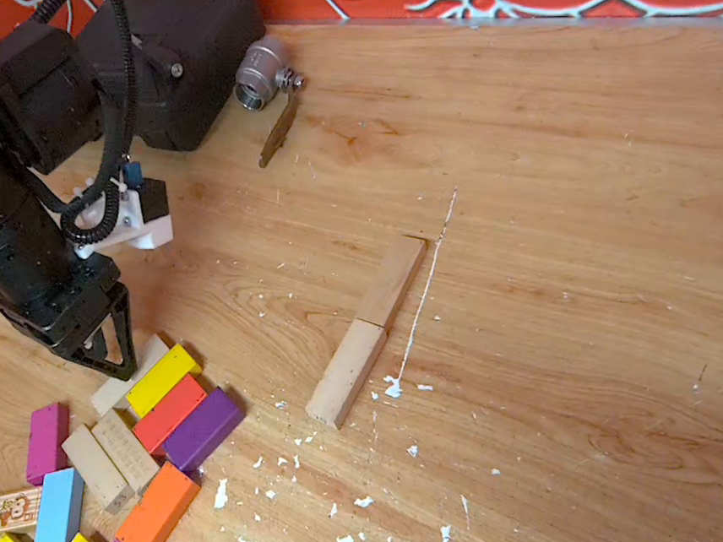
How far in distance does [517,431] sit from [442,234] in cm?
16.2

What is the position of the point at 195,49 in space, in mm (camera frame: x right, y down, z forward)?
(-179, -217, 605)

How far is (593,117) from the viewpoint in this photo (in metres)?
0.51

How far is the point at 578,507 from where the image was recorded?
0.34 metres

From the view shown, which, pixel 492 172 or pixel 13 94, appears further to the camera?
pixel 492 172

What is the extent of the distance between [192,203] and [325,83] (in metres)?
0.18

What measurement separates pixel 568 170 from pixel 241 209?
0.910 feet

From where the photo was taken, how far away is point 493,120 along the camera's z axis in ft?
1.74

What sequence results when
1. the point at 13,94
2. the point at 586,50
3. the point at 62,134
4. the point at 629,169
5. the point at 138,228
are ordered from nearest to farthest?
the point at 13,94, the point at 62,134, the point at 138,228, the point at 629,169, the point at 586,50

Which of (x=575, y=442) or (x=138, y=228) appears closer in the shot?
(x=575, y=442)

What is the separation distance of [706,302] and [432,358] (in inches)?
6.51

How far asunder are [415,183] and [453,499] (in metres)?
0.25

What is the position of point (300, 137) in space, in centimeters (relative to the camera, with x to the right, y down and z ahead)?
(-6.6, -12.2, 58.1)

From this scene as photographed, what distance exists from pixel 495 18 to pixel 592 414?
41.5 centimetres

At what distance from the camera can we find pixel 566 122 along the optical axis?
1.667 feet

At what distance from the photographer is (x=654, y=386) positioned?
1.213 feet

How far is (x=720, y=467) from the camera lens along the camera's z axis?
337 mm

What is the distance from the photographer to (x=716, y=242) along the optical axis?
41.7cm

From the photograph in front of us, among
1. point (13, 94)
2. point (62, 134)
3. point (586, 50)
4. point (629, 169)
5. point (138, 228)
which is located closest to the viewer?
point (13, 94)

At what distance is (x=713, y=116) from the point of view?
47.7 cm

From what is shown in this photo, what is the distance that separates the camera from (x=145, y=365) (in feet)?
1.47

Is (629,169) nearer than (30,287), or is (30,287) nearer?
(30,287)

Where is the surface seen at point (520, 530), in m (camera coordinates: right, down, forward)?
(0.089, 0.140, 0.334)
